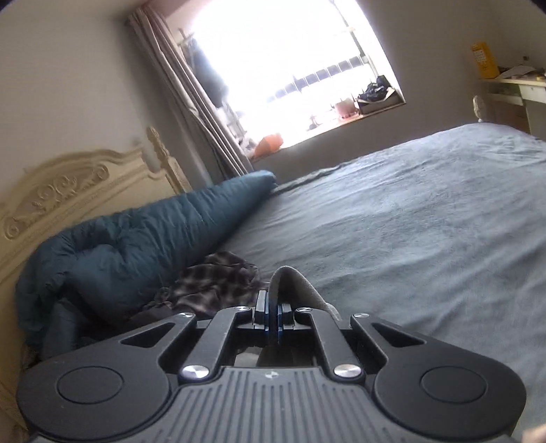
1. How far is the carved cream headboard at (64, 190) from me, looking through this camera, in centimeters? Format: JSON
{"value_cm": 104.3}
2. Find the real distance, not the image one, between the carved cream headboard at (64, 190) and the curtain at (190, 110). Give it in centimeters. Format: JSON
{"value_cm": 122.0}
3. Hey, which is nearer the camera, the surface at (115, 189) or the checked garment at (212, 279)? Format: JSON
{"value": "checked garment at (212, 279)"}
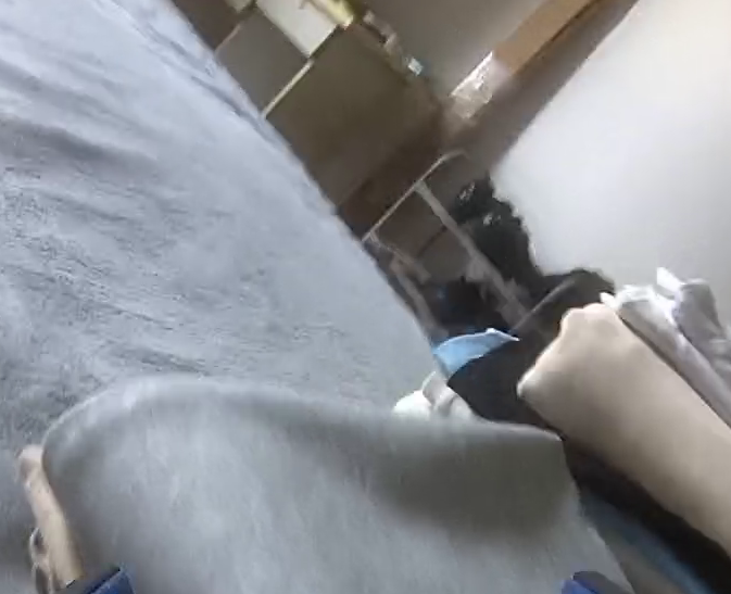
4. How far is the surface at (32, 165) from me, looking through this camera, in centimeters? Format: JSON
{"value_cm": 47.7}
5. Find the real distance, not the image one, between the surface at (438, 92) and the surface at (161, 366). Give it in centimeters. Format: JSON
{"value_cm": 166.1}
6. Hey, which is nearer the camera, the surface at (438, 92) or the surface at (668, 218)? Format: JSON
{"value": "surface at (668, 218)"}
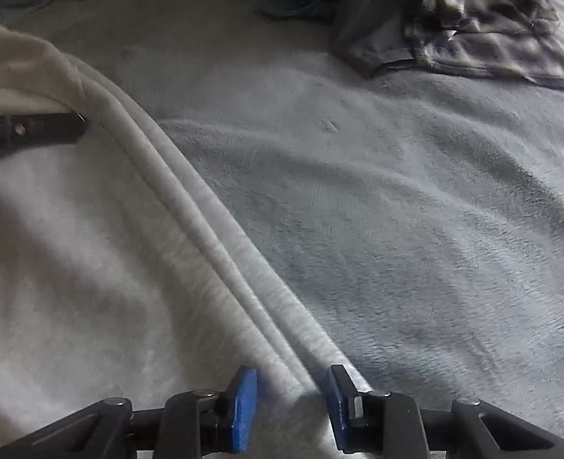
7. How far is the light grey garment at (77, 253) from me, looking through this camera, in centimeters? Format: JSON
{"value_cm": 19.7}
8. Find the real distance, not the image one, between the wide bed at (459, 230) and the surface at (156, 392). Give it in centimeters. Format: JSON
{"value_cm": 18.9}
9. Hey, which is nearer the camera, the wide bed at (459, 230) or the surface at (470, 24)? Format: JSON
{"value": "wide bed at (459, 230)"}
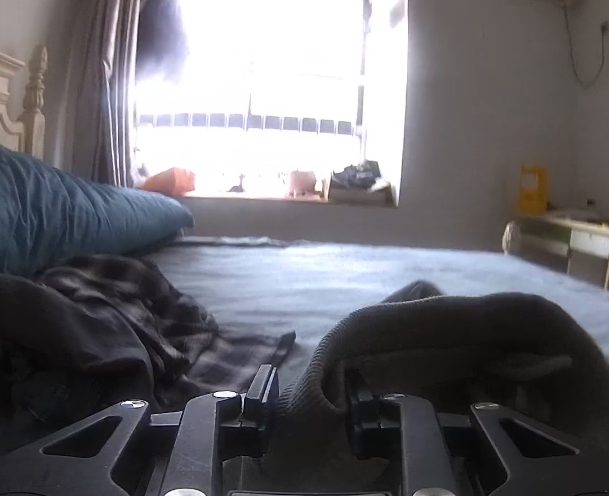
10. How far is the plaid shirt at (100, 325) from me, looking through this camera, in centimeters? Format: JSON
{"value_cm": 39.3}
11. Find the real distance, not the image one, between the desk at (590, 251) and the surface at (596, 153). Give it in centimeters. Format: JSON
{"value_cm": 83.3}
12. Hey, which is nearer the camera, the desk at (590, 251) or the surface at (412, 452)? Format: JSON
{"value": "surface at (412, 452)"}
